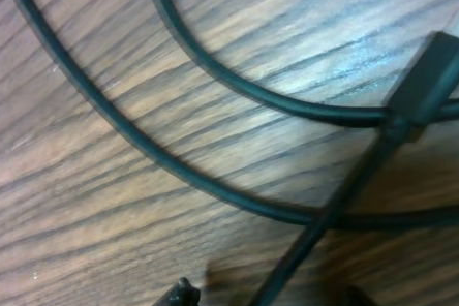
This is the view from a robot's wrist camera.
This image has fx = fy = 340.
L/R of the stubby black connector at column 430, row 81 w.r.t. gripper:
Right
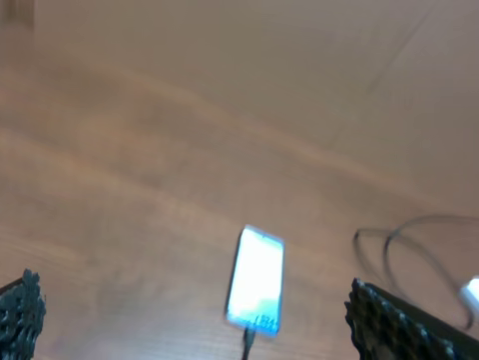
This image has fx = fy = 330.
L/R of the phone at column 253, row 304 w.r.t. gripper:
Right
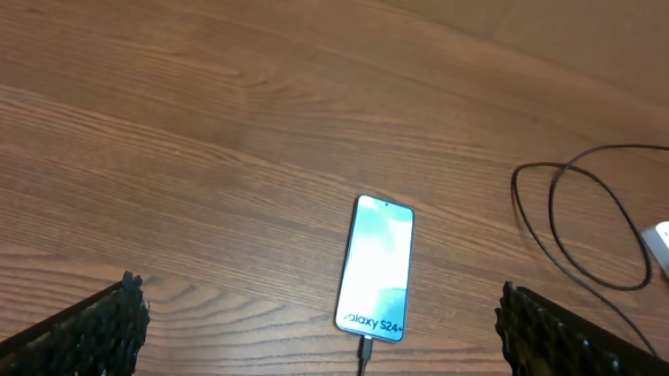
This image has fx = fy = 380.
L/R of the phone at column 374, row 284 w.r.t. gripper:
Right
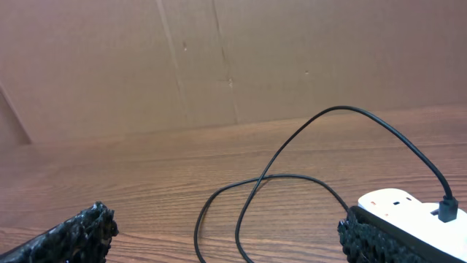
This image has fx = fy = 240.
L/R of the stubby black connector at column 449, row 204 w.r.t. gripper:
Right
